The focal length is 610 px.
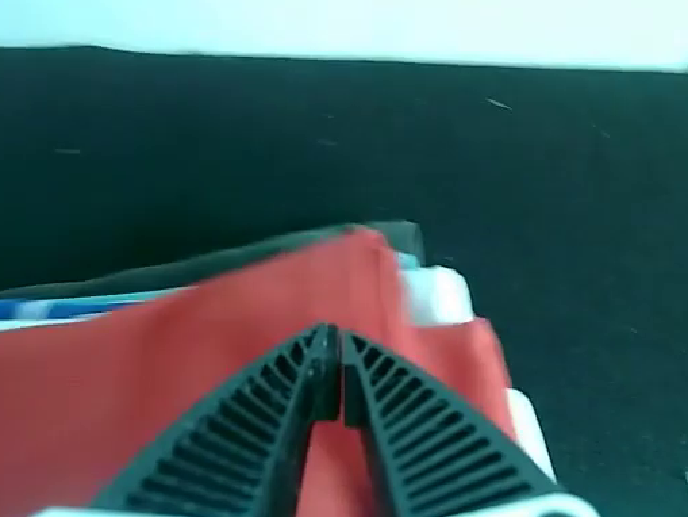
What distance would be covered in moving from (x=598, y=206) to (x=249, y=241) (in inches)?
6.72

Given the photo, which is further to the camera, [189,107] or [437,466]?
[189,107]

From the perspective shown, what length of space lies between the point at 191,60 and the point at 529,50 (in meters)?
0.184

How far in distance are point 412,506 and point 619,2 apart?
327mm

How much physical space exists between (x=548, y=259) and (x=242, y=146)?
5.88 inches

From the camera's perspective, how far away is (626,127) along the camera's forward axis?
12.58 inches

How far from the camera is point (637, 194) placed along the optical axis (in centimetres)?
30.3

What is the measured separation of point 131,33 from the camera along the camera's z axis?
0.291m

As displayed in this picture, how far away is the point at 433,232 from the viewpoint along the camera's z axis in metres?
0.276

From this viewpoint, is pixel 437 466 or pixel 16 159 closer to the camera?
pixel 437 466

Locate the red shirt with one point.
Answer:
(102, 383)

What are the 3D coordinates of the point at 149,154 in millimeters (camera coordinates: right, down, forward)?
(-83, -44, 268)

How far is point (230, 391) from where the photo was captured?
0.343ft

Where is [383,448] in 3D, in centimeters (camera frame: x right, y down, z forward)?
(0.6, 2.9, 9.3)

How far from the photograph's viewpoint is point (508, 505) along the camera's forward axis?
0.079 meters

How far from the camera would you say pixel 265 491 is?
8.7cm

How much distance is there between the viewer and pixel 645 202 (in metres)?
0.301
